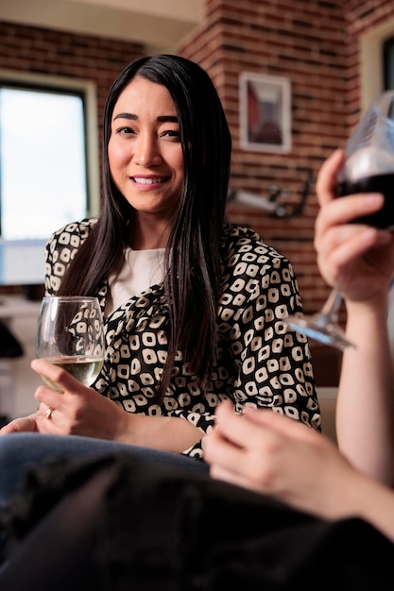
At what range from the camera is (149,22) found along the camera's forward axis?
4.30 metres

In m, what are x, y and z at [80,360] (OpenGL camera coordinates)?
(-0.18, -0.10, -1.00)

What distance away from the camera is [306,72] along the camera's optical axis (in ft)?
14.8

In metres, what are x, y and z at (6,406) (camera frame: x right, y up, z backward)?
(-1.21, -0.70, -4.12)

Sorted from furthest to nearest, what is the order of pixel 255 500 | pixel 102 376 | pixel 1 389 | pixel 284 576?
1. pixel 1 389
2. pixel 102 376
3. pixel 255 500
4. pixel 284 576

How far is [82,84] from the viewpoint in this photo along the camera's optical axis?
5.28m

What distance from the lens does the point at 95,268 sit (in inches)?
58.3

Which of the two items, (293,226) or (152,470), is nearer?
(152,470)

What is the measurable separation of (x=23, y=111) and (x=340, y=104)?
2.42 meters

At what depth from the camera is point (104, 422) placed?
1.11m

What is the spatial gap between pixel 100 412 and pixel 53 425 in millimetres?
85

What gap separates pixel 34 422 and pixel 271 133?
3.55 metres

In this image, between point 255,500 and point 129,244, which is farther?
point 129,244

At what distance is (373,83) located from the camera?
456 cm

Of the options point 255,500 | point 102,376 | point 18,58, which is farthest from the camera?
point 18,58

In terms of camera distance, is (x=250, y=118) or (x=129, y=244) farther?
(x=250, y=118)

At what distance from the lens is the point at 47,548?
21.2 inches

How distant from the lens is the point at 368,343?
812 millimetres

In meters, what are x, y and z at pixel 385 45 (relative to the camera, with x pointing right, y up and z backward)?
(1.31, 1.74, -4.54)

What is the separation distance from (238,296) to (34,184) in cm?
412

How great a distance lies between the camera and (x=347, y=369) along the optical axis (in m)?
0.83

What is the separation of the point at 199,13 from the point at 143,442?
384cm

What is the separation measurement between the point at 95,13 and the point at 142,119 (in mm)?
3143
